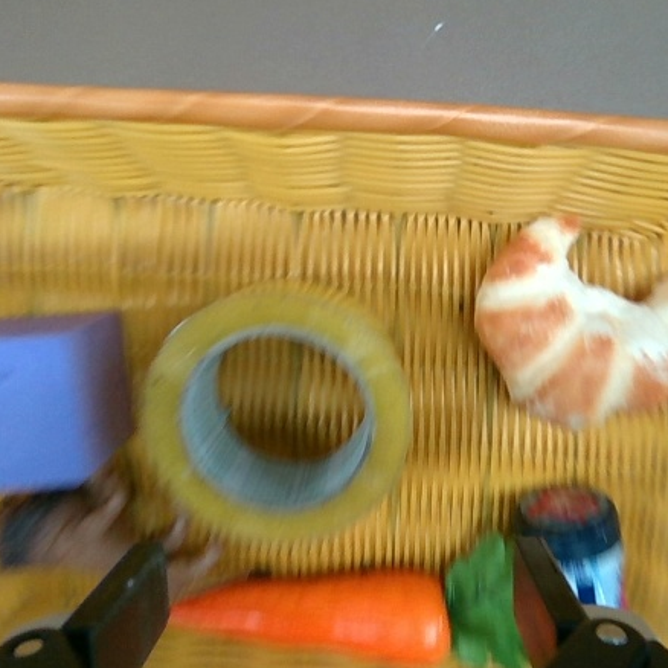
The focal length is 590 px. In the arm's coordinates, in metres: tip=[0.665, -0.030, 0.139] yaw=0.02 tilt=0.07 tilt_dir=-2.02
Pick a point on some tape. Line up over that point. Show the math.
Tape: at (240, 491)
Where the gripper would land: (359, 431)
Gap right in the picture ~ -0.054 m
Gap up in the picture ~ -0.027 m
Picture right, in the arm's axes = (cos(yaw), sin(yaw)) = (cos(0.02), sin(0.02)) = (1.000, 0.020)
Picture up, in the arm's axes = (-sin(yaw), cos(yaw)) = (-0.020, 1.000)
Move = gap right * picture right + gap up * picture up = -0.054 * (1.000, 0.020) + (-0.027) * (-0.020, 1.000) = (-0.053, -0.028) m
Goal = tip + move = (0.665, -0.030) + (-0.053, -0.028) = (0.612, -0.058) m
Distance to move = sqrt((-0.053)**2 + (-0.028)**2) = 0.060 m
Lined up already (within 0.02 m)? 0.060 >= 0.02, so no
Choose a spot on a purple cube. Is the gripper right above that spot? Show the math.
Purple cube: at (22, 398)
Where the gripper would land: (359, 431)
Gap right in the picture ~ -0.130 m
Gap up in the picture ~ 0.025 m
Picture right, in the arm's axes = (cos(yaw), sin(yaw)) = (cos(0.02), sin(0.02)) = (1.000, 0.020)
Picture up, in the arm's axes = (-sin(yaw), cos(yaw)) = (-0.020, 1.000)
Move = gap right * picture right + gap up * picture up = -0.130 * (1.000, 0.020) + 0.025 * (-0.020, 1.000) = (-0.131, 0.022) m
Goal = tip + move = (0.665, -0.030) + (-0.131, 0.022) = (0.534, -0.008) m
Distance to move = sqrt((-0.131)**2 + 0.022**2) = 0.133 m
Lined up (within 0.02 m)? 0.133 >= 0.02, so no
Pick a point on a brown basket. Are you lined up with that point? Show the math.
Brown basket: at (43, 200)
Where the gripper would land: (359, 431)
Gap right in the picture ~ -0.144 m
Gap up in the picture ~ 0.102 m
Picture right, in the arm's axes = (cos(yaw), sin(yaw)) = (cos(0.02), sin(0.02)) = (1.000, 0.020)
Picture up, in the arm's axes = (-sin(yaw), cos(yaw)) = (-0.020, 1.000)
Move = gap right * picture right + gap up * picture up = -0.144 * (1.000, 0.020) + 0.102 * (-0.020, 1.000) = (-0.146, 0.099) m
Goal = tip + move = (0.665, -0.030) + (-0.146, 0.099) = (0.519, 0.069) m
Distance to move = sqrt((-0.146)**2 + 0.099**2) = 0.176 m
Lined up (within 0.02 m)? 0.176 >= 0.02, so no
